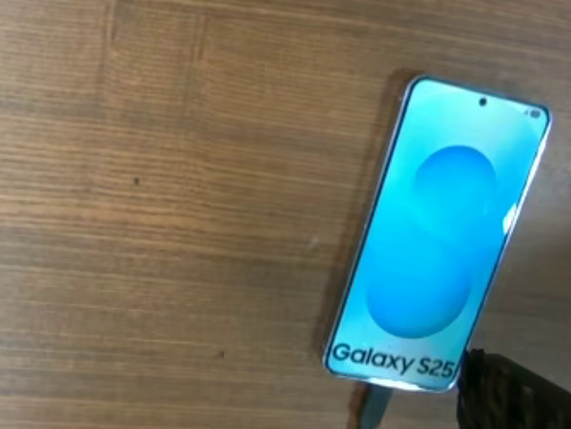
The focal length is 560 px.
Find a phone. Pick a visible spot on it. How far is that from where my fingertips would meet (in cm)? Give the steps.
Where the fingertips would meet: at (205, 381), depth ≈ 9.5 cm
Phone: at (467, 142), depth ≈ 24.4 cm
Ahead = object depth - fingertip depth = 24.4 - 9.5 = 14.9 cm
Right of the fingertips ≈ 11.4 cm
Down from the fingertips ≈ -5.2 cm
Straight-line distance = √(ahead² + right² + down²) = √(14.9² + 11.4² + (-5.2)²) = 19.5 cm
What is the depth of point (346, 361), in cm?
26.4
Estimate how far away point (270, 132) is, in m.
0.242
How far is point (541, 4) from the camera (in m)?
0.243
